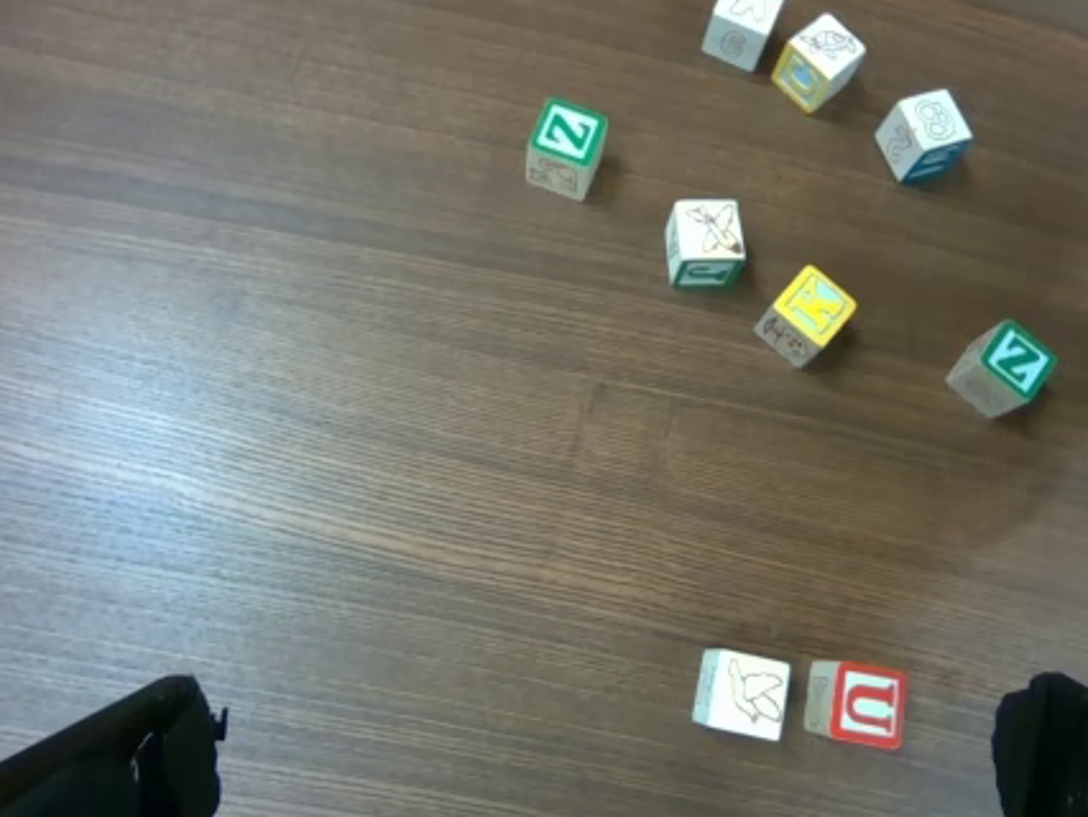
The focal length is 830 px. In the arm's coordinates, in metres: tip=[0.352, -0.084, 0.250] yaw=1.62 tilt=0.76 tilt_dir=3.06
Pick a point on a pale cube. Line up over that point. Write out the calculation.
Pale cube: at (739, 705)
Going straight down, the gripper lands at: (533, 693)
Offset right in the image ≈ 0.081 m
Offset up in the image ≈ -0.003 m
Image right, in the arm's axes = (cos(yaw), sin(yaw)) = (cos(1.62), sin(1.62)) = (-0.049, 0.999)
Image up, in the arm's axes = (-sin(yaw), cos(yaw)) = (-0.999, -0.049)
Move = offset right × image right + offset up × image up = 0.081 × (-0.049, 0.999) + (-0.003) × (-0.999, -0.049) = (-0.001, 0.081) m
Goal = tip + move = (0.352, -0.084) + (-0.001, 0.081) = (0.351, -0.003) m
Length of the move = √((-0.001)² + 0.081²) = 0.081 m
Already lined up (within 0.02 m)? 0.081 ≥ 0.02, so no
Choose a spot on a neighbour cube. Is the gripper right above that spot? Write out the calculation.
Neighbour cube: at (570, 134)
Going straight down, the gripper lands at: (533, 693)
Offset right in the image ≈ 0.006 m
Offset up in the image ≈ 0.248 m
Image right, in the arm's axes = (cos(yaw), sin(yaw)) = (cos(1.62), sin(1.62)) = (-0.049, 0.999)
Image up, in the arm's axes = (-sin(yaw), cos(yaw)) = (-0.999, -0.049)
Move = offset right × image right + offset up × image up = 0.006 × (-0.049, 0.999) + 0.248 × (-0.999, -0.049) = (-0.248, -0.006) m
Goal = tip + move = (0.352, -0.084) + (-0.248, -0.006) = (0.104, -0.090) m
Length of the move = √((-0.248)² + (-0.006)²) = 0.248 m
Lined up (within 0.02 m)? 0.248 ≥ 0.02, so no
